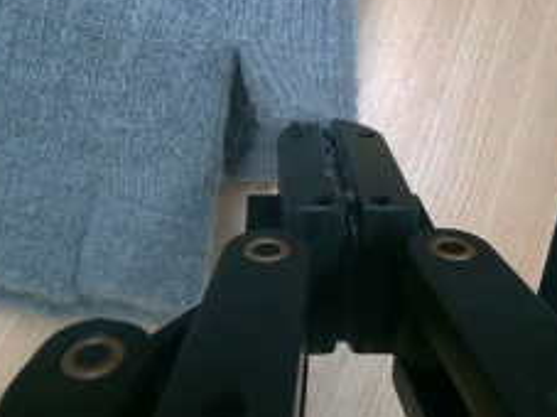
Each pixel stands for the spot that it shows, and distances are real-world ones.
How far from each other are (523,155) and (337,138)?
0.09m

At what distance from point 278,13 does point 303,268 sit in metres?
0.09

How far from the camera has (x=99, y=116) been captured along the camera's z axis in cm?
12.0

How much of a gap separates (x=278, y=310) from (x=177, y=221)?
5.8 centimetres

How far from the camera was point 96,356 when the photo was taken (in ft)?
0.20

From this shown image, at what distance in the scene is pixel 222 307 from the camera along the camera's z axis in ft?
0.21

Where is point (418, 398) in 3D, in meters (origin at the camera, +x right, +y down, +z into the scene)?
(0.019, 0.026, 0.075)

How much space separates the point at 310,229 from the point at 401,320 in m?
0.02

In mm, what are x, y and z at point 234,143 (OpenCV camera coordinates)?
(-10, -15, 125)

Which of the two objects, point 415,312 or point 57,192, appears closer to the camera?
point 415,312

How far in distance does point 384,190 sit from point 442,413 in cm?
3.3

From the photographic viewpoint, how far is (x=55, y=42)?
0.389 feet

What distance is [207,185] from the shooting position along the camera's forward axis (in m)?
0.12

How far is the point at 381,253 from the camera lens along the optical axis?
0.08 meters

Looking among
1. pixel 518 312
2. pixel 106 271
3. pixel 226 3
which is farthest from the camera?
pixel 226 3

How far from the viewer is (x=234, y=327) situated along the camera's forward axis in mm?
62

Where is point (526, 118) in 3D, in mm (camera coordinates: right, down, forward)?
(80, -29, 169)

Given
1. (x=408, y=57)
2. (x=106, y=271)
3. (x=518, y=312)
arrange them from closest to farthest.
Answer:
1. (x=518, y=312)
2. (x=106, y=271)
3. (x=408, y=57)

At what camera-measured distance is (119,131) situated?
120mm

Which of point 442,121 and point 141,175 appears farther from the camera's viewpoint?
point 442,121

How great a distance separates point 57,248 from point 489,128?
0.423ft

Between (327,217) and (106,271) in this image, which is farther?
(106,271)

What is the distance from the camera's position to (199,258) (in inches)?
4.60
